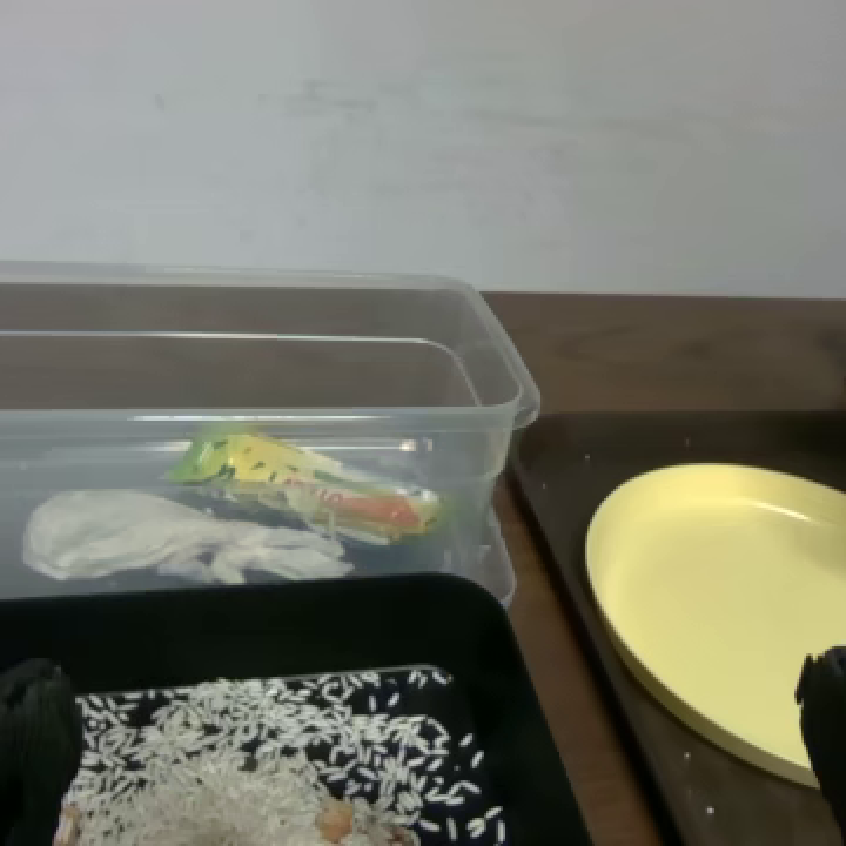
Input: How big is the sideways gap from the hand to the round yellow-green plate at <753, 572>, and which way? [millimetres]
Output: It's 152 millimetres to the right.
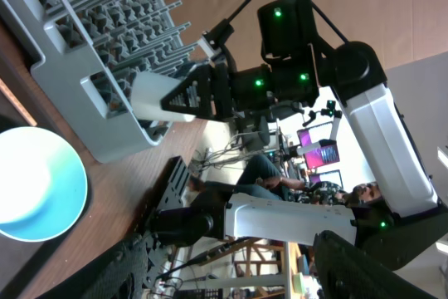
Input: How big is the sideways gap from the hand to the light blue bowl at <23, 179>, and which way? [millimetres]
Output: It's 233 millimetres to the left.
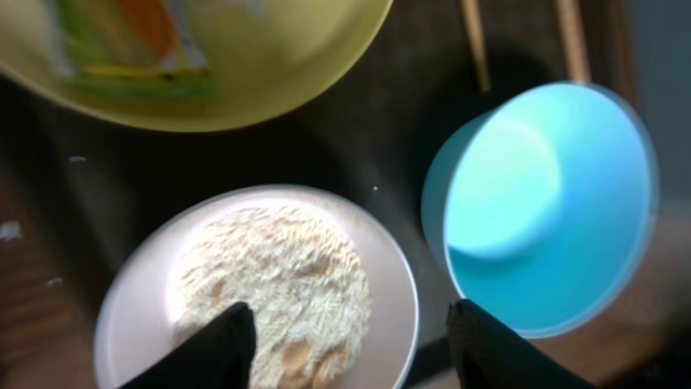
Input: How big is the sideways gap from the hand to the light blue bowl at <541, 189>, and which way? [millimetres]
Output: It's 115 millimetres to the right.
